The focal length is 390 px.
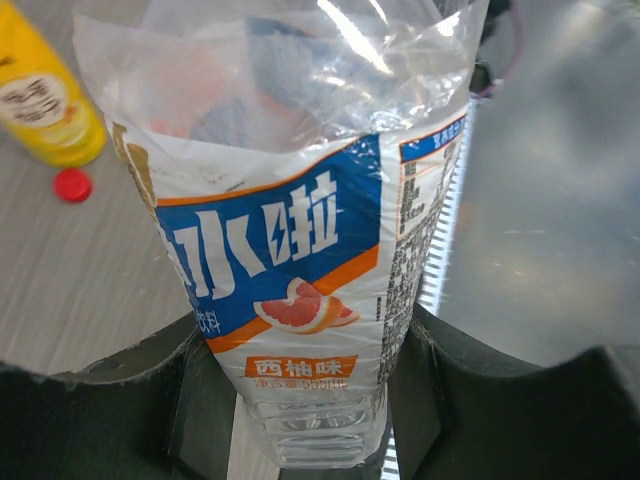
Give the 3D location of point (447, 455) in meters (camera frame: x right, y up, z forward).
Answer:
(0.023, -0.039, 0.072)

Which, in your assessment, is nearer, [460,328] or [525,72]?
[460,328]

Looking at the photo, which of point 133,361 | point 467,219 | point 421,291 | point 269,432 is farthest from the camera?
point 467,219

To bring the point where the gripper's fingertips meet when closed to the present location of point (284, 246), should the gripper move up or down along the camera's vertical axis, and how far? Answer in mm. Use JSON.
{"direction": "up", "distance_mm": 18}

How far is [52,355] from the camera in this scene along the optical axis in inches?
13.50

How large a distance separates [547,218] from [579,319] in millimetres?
131

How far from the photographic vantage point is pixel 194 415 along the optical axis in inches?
3.41

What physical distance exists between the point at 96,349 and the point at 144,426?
345mm

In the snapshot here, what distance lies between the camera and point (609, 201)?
531mm

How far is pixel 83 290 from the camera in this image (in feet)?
1.177

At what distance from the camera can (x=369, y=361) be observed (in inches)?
3.58

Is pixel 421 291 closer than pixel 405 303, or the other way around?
pixel 405 303

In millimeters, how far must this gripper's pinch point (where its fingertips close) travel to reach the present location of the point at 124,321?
284

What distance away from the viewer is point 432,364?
0.260 feet

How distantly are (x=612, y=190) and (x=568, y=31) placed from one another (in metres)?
0.248

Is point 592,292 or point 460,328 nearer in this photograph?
point 460,328

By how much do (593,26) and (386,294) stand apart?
2.420 feet

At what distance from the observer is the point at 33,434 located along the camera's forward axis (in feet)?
0.141

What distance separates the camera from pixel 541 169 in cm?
51.4

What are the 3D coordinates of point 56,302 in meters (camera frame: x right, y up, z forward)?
(-0.239, -0.055, 0.352)

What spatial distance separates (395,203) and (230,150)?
2.6 cm

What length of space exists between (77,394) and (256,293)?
0.033 metres

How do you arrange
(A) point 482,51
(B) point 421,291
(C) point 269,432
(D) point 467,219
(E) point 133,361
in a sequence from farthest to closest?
(A) point 482,51, (D) point 467,219, (B) point 421,291, (C) point 269,432, (E) point 133,361

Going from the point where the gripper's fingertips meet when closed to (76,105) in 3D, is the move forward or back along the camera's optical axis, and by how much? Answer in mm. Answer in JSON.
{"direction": "forward", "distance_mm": 163}

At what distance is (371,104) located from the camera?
0.053 m

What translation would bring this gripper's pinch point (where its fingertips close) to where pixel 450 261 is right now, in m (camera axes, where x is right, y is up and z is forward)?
(0.154, -0.004, 0.306)

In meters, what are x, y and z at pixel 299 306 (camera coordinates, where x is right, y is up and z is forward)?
(-0.004, -0.012, 0.074)
